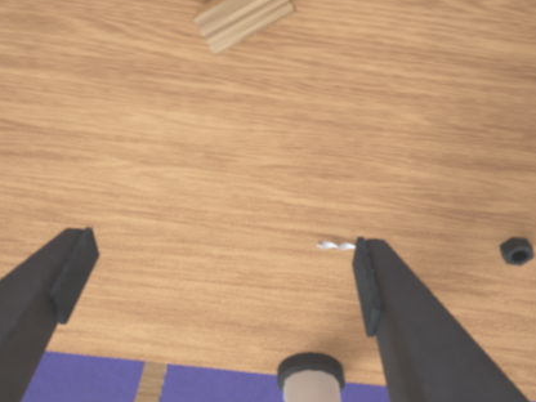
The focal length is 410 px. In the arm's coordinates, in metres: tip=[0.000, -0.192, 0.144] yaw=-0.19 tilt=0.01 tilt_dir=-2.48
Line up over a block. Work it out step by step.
Block: pixel (245, 10)
Spot straight below the gripper: (256, 26)
Offset right in the picture ≈ -0.007 m
Offset up in the picture ≈ 0.010 m
Picture right, in the arm's axes = (cos(yaw), sin(yaw)) = (cos(-0.19), sin(-0.19)) = (0.982, -0.189)
Picture up, in the arm's axes = (-sin(yaw), cos(yaw)) = (0.189, 0.982)
Move = offset right × picture right + offset up × picture up = -0.007 × (0.982, -0.189) + 0.010 × (0.189, 0.982) = (-0.005, 0.011) m
New position = tip + move = (0.000, -0.192) + (-0.005, 0.011) = (-0.005, -0.181) m
Length of the move = √((-0.005)² + 0.011²) = 0.012 m
Lined up before the move (within 0.02 m)? 0.012 < 0.02, so yes
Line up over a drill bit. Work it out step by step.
Drill bit: pixel (335, 245)
Spot straight below the gripper: (256, 26)
Offset right in the picture ≈ 0.083 m
Offset up in the picture ≈ -0.222 m
Picture right, in the arm's axes = (cos(yaw), sin(yaw)) = (cos(-0.19), sin(-0.19)) = (0.982, -0.189)
Picture up, in the arm's axes = (-sin(yaw), cos(yaw)) = (0.189, 0.982)
Move = offset right × picture right + offset up × picture up = 0.083 × (0.982, -0.189) + (-0.222) × (0.189, 0.982) = (0.040, -0.234) m
New position = tip + move = (0.000, -0.192) + (0.040, -0.234) = (0.040, -0.426) m
Length of the move = √(0.040² + (-0.234)²) = 0.237 m
Lined up before the move (within 0.02 m)? 0.237 ≥ 0.02, so no
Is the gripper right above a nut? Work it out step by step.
Nut: pixel (517, 251)
Spot straight below the gripper: (256, 26)
Offset right in the picture ≈ 0.270 m
Offset up in the picture ≈ -0.226 m
Picture right, in the arm's axes = (cos(yaw), sin(yaw)) = (cos(-0.19), sin(-0.19)) = (0.982, -0.189)
Picture up, in the arm's axes = (-sin(yaw), cos(yaw)) = (0.189, 0.982)
Move = offset right × picture right + offset up × picture up = 0.270 × (0.982, -0.189) + (-0.226) × (0.189, 0.982) = (0.222, -0.273) m
New position = tip + move = (0.000, -0.192) + (0.222, -0.273) = (0.222, -0.465) m
Length of the move = √(0.222² + (-0.273)²) = 0.352 m
Lined up (within 0.02 m)? 0.352 ≥ 0.02, so no
